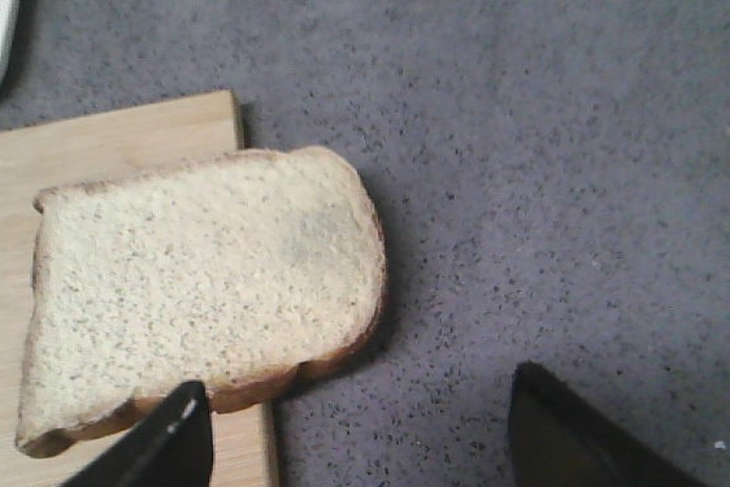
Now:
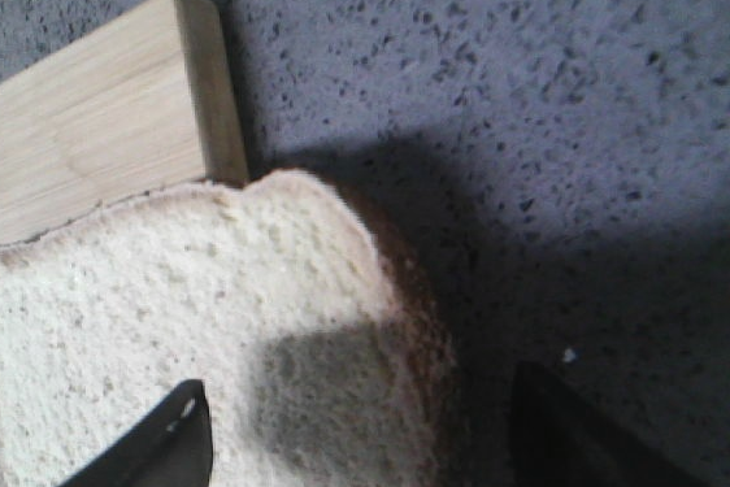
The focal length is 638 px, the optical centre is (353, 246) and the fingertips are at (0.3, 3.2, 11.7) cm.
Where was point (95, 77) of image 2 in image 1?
[160, 121]
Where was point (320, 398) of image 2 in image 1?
[322, 239]
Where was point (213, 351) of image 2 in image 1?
[256, 223]
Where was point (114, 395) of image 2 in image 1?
[175, 253]
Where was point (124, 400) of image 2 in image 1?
[182, 255]
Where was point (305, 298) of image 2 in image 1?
[318, 197]
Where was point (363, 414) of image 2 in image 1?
[346, 243]
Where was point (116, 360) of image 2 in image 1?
[179, 235]
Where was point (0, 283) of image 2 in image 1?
[74, 203]
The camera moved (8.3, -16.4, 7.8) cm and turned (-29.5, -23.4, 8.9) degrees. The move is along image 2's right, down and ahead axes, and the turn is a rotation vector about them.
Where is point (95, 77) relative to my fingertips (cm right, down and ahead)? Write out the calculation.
Same point in image 1: (160, 121)
Lens distortion: small
Without the rotation = (160, 121) rotated by (29.5, 23.4, -8.9) degrees = (366, -263)
Parallax in y = -263 − 77 = -340 px
Pixels from centre = -263 − 246 = -509 px
Depth = (focal length × move down − pixels from centre × move ahead) ÷ parallax = (638 × (-16.4) − (-509) × 7.8) ÷ (-340) = (-10463.2 − (-3970.2)) ÷ (-340) = -6493 ÷ (-340) = 19.1 cm
Right of the camera = (x − centre x) × depth ÷ focal length = (95 − 353) × 19.1 ÷ 638 = -7.7 cm
Down from the camera = (y − centre y) × depth ÷ focal length = (77 − 246) × 19.1 ÷ 638 = -5.1 cm
Offset = (right, down, depth) − fingertips = (-7.7, -5.1, 19.1) − (0.3, 3.2, 11.7) = (-8.0, -8.3, 7.4) cm
Between the fingers? no
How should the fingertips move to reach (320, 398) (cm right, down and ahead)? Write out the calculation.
Same point in image 1: (322, 239)
Lens distortion: small
Without the rotation = (322, 239) rotated by (29.5, 23.4, -8.9) degrees = (584, -161)
Parallax in y = -161 − 398 = -559 px
Pixels from centre = -161 − 246 = -407 px
Depth = (focal length × move down − pixels from centre × move ahead) ÷ parallax = (638 × (-16.4) − (-407) × 7.8) ÷ (-559) = (-10463.2 − (-3174.6)) ÷ (-559) = -7288.6 ÷ (-559) = 13.0 cm
Right of the camera = (x − centre x) × depth ÷ focal length = (320 − 353) × 13.0 ÷ 638 = -0.7 cm
Down from the camera = (y − centre y) × depth ÷ focal length = (398 − 246) × 13.0 ÷ 638 = 3.1 cm
Offset = (right, down, depth) − fingertips = (-0.7, 3.1, 13.0) − (0.3, 3.2, 11.7) = (-1.0, -0.1, 1.3) cm
Between the fingers? maybe
